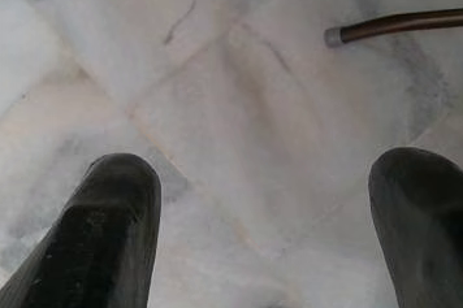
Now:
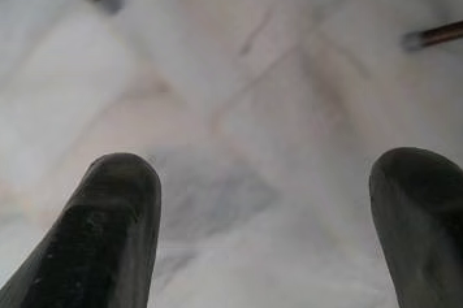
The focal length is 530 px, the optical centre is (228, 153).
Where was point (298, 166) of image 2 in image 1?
[211, 157]
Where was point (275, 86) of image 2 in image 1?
[194, 76]
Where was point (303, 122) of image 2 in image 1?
[219, 114]
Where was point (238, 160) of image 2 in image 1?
[152, 149]
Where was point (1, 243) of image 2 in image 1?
out of view
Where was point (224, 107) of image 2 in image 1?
[142, 95]
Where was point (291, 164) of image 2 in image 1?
[204, 154]
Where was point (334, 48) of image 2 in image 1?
[257, 41]
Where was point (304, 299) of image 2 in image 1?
[208, 288]
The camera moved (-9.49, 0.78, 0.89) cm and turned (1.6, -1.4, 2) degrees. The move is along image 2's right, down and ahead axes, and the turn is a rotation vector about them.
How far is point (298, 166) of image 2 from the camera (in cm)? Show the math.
In image 1: (211, 157)
Lens distortion: small
With the camera's turn undone = (211, 157) rotated by (-1.6, 1.4, -2) degrees = (224, 172)
Shift in x = 224 - 298 = -74 px
Pixels from centre = 224 - 228 = -4 px
Depth = (focal length * move right - pixels from centre * move ahead) / shift = (530 * (-9.49) - (-4) * 0.89) / (-74) = (-5029.7 - (-3.56)) / (-74) = -5026.14 / (-74) = 67.9 cm
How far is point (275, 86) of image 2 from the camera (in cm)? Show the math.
In image 1: (194, 76)
Lens distortion: small
With the camera's turn undone = (194, 76) rotated by (-1.6, 1.4, -2) degrees = (205, 92)
Shift in x = 205 - 275 = -70 px
Pixels from centre = 205 - 228 = -23 px
Depth = (focal length * move right - pixels from centre * move ahead) / shift = (530 * (-9.49) - (-23) * 0.89) / (-70) = (-5029.7 - (-20.47)) / (-70) = -5009.23 / (-70) = 71.6 cm
